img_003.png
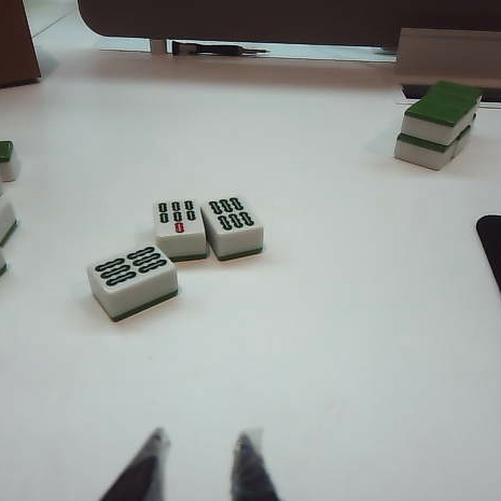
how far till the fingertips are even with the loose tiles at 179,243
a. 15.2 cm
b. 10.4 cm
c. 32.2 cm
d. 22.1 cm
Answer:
d. 22.1 cm
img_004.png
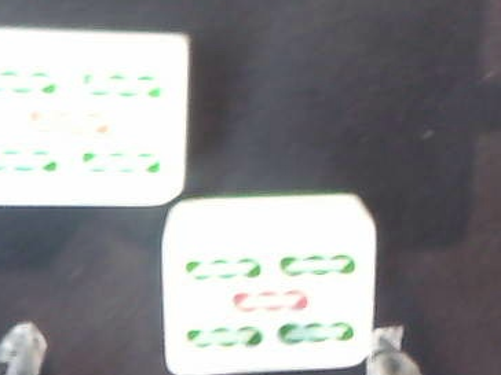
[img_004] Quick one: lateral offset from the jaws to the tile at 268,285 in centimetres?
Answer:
right by 1.1 cm
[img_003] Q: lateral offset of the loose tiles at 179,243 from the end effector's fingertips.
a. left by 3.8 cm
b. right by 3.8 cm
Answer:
a. left by 3.8 cm
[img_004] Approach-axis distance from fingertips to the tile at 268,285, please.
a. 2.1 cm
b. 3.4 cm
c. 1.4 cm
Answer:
b. 3.4 cm
